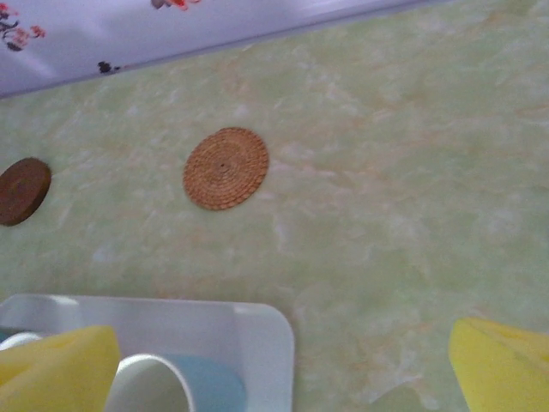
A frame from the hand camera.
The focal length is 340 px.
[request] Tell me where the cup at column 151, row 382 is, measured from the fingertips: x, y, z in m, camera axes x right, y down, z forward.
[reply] [-0.097, 0.097, 0.158]
